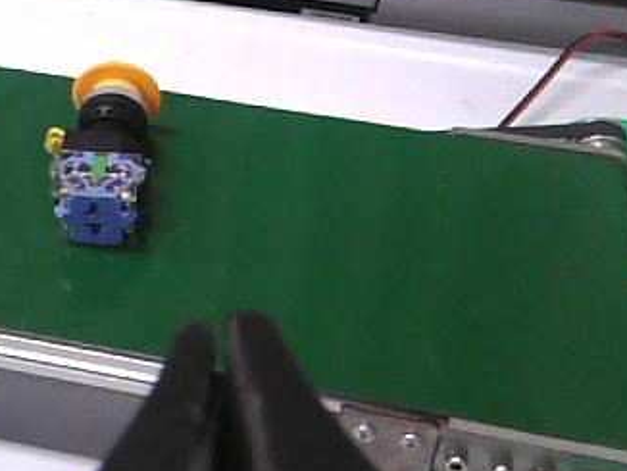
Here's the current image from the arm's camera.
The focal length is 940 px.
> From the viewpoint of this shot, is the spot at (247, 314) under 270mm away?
Yes.
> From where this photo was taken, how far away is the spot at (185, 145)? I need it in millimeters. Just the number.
396
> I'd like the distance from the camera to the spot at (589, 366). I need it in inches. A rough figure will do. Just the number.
13
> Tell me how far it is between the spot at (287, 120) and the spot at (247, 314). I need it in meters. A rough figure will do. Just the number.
0.30
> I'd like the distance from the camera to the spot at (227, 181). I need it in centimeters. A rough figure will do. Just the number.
38
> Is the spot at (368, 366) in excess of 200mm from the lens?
Yes.
